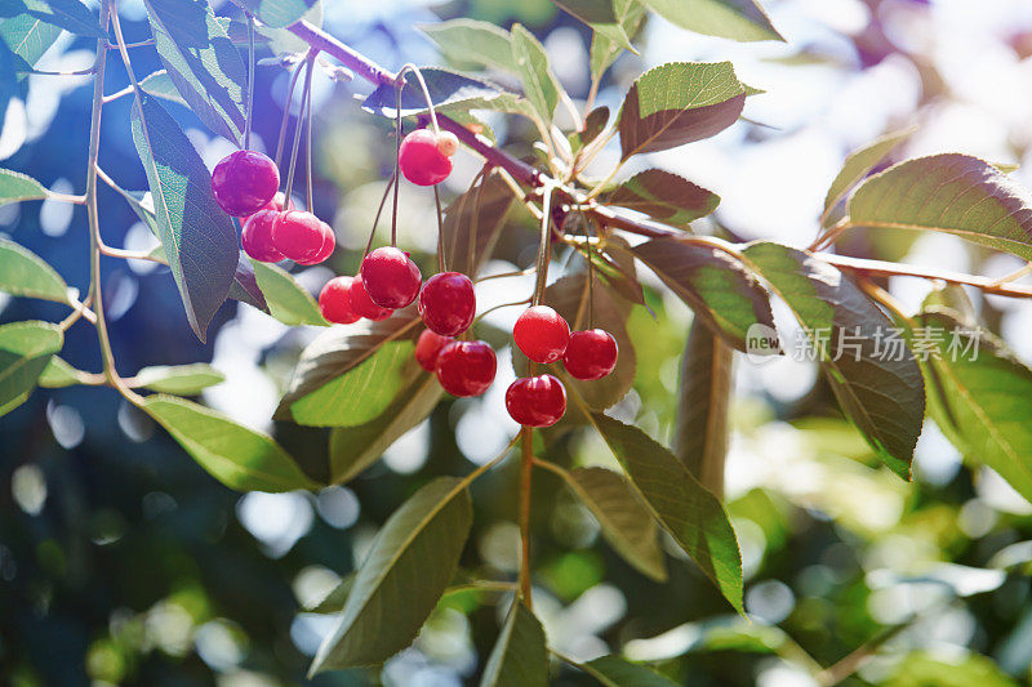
40 millimetres of clearance, enough for the red cherry at (244,182)?
1) No
2) Yes
Answer:
2
who is bigger, the green leaf at (186,215) or the cherry cluster at (268,212)?
1) the green leaf
2) the cherry cluster
Answer:
1
What size is the cherry stem at (299,126) along its longest edge?
1) 45 millimetres
2) 30 millimetres
3) 21 millimetres
Answer:
1
If you measured from the camera, would the cherry stem at (299,126) or the green leaf at (186,215) be closer?
1) the green leaf
2) the cherry stem
Answer:
1
